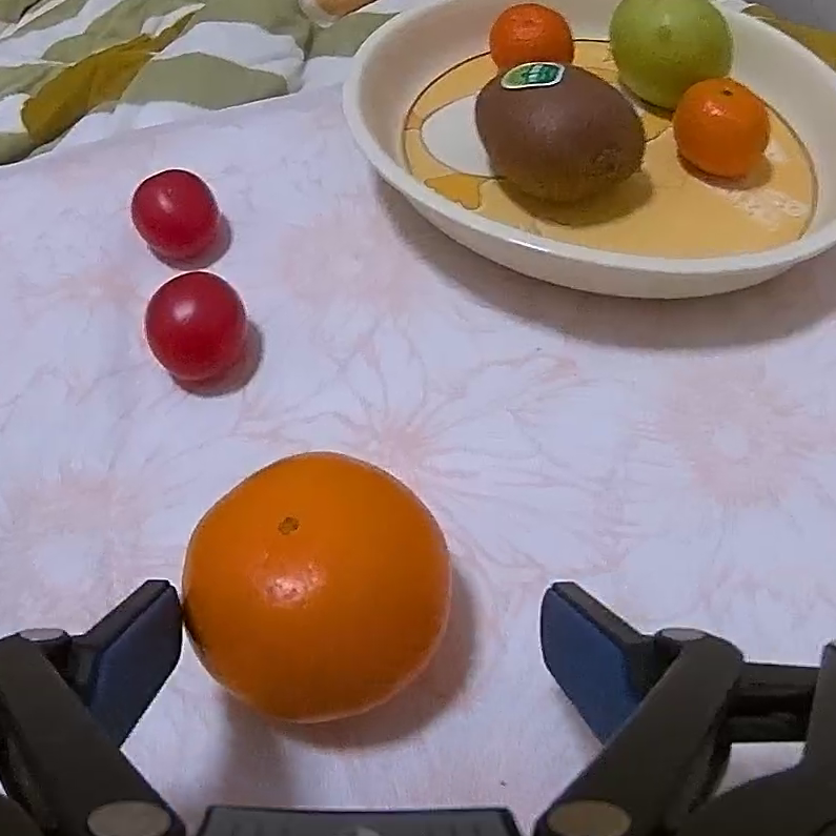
> Sweeping your eyes across the image from left to right, which do you reach first, the kiwi or the big orange at <319, 571>?
the big orange
> If the rule is 'grab the big orange at <319, 571> unless it is closer to the camera than the kiwi', should the big orange at <319, 571> be grabbed?
no
> If something struck the kiwi on its right as seen in the photo, would the kiwi move toward the edge or the middle of the frame?
the middle
